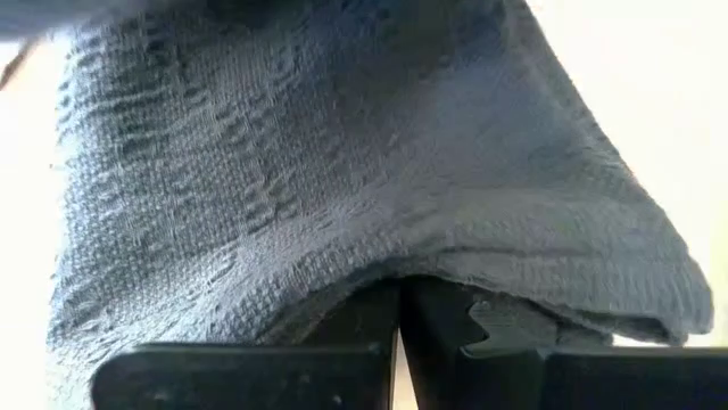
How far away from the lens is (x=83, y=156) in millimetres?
112

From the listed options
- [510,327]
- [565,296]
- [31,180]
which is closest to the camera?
[510,327]

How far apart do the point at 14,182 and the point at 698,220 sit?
24.6 centimetres

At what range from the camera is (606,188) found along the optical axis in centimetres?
11.8

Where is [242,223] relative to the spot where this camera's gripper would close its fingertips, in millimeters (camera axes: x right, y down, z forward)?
(-48, -15, 3)

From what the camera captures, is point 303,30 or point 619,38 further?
point 619,38

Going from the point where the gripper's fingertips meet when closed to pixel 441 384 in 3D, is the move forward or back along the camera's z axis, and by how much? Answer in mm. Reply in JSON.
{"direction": "back", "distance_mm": 44}

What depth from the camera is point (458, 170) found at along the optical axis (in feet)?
0.376

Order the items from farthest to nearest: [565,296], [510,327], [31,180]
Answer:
[31,180], [565,296], [510,327]

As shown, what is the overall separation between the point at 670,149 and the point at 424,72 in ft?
0.333

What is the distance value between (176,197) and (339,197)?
5.1 centimetres

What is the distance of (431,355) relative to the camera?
0.072m

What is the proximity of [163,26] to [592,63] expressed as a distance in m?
0.161

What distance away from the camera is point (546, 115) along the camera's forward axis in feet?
0.391

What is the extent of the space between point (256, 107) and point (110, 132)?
46 millimetres

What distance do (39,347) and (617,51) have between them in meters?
0.237

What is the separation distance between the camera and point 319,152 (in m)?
0.116

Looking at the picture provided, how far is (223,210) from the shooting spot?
11.3 centimetres

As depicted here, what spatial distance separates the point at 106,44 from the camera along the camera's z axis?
4.63 inches

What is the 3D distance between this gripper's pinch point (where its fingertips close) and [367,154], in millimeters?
38

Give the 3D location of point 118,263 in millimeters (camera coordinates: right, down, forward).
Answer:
(-75, 17, 111)

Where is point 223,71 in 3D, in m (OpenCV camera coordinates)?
(-0.047, -0.045, 0.119)

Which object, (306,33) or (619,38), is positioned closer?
(306,33)

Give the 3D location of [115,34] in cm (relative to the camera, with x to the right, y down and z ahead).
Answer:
(-8.2, -5.6, 11.8)

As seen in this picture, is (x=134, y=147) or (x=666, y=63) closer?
(x=134, y=147)

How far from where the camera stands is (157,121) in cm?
11.7

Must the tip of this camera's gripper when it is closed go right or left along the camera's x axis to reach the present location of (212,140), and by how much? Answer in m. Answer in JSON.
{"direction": "left", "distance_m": 0.059}
